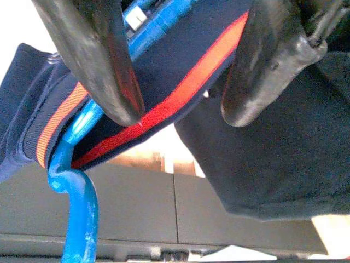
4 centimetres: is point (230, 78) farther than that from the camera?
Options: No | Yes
Yes
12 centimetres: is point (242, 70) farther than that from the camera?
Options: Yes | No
No
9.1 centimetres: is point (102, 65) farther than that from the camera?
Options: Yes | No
No
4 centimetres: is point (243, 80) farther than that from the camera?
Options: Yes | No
Yes
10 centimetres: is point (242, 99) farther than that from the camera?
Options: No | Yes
No
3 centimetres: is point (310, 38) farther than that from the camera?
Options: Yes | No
Yes
